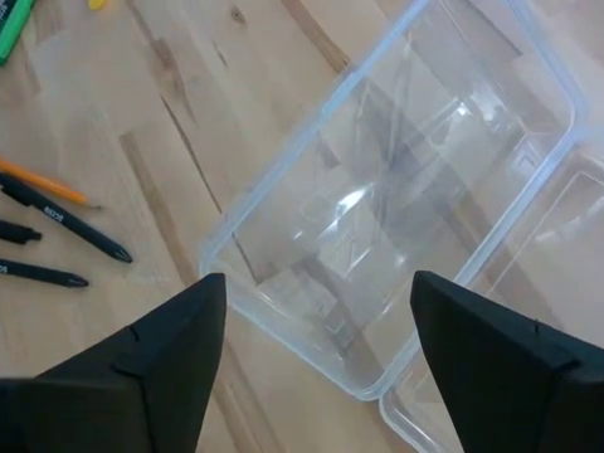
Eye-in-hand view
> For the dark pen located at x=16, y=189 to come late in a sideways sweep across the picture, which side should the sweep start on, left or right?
right
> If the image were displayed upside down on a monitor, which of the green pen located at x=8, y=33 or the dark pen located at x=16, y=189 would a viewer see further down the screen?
the green pen
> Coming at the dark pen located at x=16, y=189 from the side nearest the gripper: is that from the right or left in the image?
right
